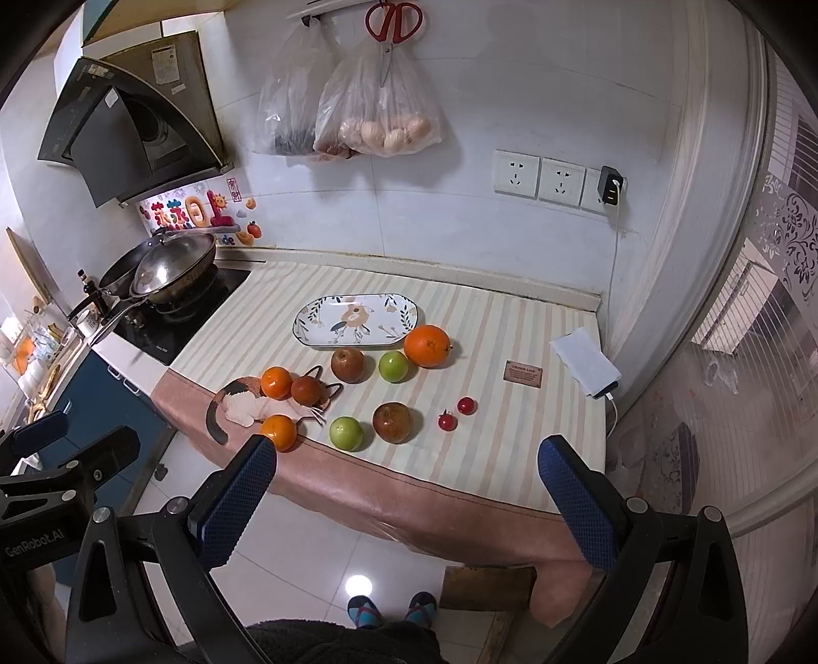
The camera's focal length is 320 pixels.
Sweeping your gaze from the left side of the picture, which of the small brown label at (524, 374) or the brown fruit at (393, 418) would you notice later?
the small brown label
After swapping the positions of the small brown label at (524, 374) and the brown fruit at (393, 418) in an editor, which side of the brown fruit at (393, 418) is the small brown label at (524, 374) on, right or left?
left
